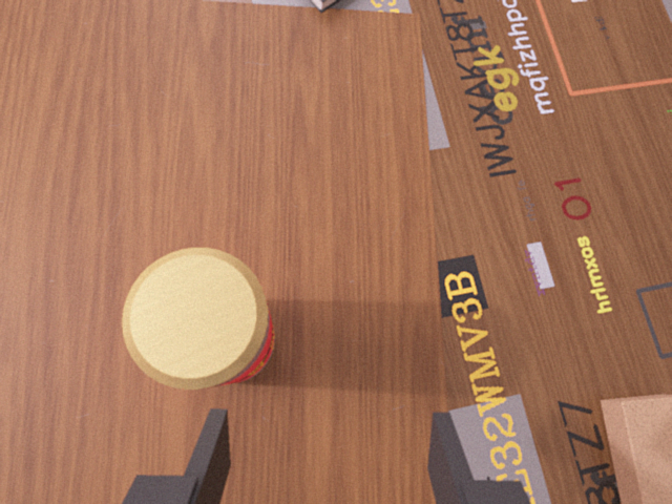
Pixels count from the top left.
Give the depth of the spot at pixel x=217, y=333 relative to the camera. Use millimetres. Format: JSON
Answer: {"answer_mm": 173}
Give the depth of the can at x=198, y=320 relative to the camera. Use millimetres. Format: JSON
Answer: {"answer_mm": 173}
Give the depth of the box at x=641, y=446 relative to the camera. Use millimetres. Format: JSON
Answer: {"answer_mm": 291}
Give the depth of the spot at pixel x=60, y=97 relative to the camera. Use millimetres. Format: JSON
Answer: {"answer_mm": 331}
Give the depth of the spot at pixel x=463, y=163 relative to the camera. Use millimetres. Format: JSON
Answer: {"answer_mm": 352}
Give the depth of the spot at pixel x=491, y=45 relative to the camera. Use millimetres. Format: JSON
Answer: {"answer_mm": 381}
